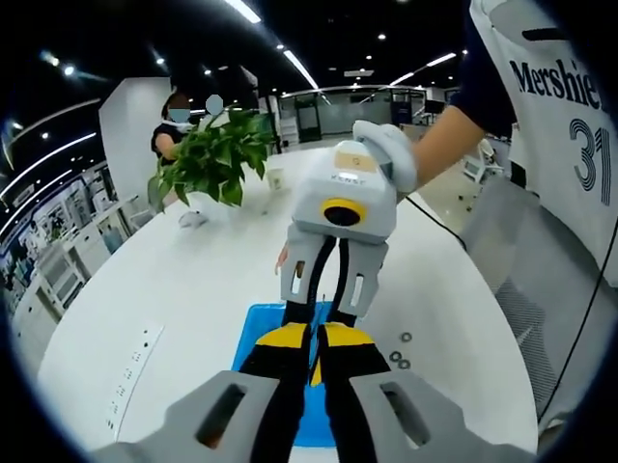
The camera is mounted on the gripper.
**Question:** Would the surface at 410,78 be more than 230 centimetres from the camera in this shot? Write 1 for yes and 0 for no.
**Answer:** 1

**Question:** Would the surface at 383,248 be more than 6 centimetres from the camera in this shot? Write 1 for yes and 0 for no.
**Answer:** 1

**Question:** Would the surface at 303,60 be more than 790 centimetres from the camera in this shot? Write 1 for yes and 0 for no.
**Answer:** 0

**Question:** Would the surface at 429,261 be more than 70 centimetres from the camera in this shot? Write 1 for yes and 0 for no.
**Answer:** 0

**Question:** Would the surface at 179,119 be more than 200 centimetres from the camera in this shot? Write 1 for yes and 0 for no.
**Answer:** 0

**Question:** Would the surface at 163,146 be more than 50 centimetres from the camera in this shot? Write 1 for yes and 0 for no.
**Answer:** 1

